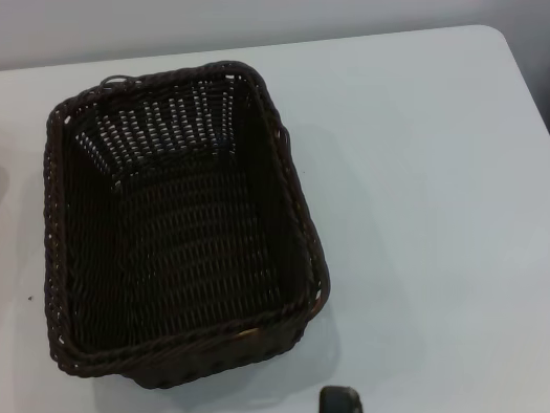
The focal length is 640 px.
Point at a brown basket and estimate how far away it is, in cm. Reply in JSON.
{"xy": [188, 275], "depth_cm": 59.6}
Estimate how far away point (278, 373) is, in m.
0.55
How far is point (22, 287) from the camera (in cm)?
61.1
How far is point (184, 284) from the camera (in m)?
0.59
